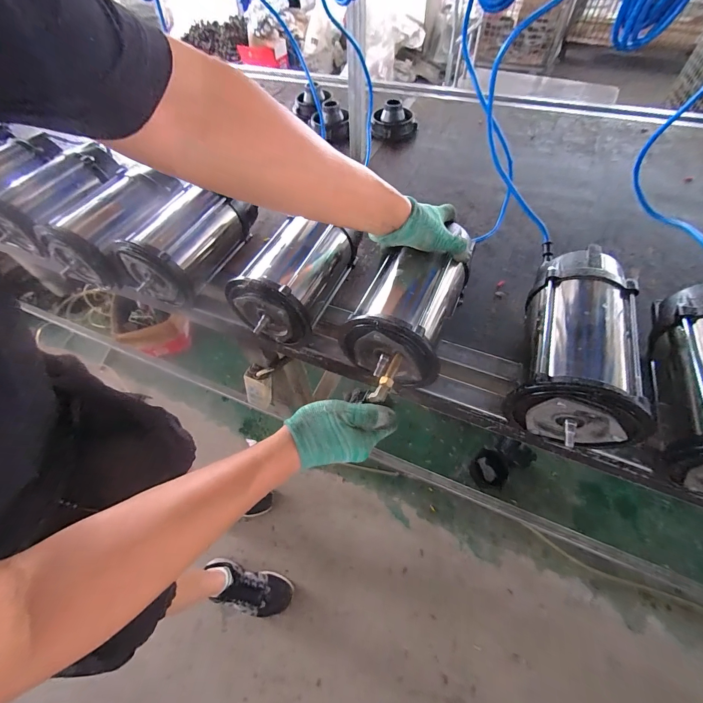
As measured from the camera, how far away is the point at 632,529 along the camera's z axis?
108.0 cm

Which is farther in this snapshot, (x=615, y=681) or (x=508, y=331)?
(x=615, y=681)

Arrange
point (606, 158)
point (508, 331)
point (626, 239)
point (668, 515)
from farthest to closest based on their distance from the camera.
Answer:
point (668, 515), point (606, 158), point (626, 239), point (508, 331)

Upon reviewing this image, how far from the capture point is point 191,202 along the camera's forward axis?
591 millimetres

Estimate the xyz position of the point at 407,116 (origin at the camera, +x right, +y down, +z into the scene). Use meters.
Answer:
(0.157, -0.666, 0.916)

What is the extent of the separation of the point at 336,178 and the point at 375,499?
1.09 metres

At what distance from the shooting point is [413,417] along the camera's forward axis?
1322 mm

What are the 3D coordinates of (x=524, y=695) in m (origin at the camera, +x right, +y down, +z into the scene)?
(0.477, 0.947, 0.888)

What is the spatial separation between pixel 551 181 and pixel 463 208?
0.23 metres

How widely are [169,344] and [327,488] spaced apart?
0.96m

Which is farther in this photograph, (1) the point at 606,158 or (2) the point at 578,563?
(2) the point at 578,563

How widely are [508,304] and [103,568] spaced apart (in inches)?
24.38

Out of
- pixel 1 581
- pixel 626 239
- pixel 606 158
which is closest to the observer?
pixel 1 581

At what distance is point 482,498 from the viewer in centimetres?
96.7

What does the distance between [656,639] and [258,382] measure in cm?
135.6

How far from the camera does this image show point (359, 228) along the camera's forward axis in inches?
16.17

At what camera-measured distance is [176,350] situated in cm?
147.0

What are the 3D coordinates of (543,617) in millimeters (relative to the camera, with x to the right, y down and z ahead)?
(572, 795, 964)

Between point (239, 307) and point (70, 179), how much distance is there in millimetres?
556

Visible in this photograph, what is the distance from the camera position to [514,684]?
0.90 meters

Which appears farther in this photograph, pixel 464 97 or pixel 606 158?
pixel 464 97

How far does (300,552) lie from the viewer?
1.07 metres

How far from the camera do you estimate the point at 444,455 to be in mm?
1245
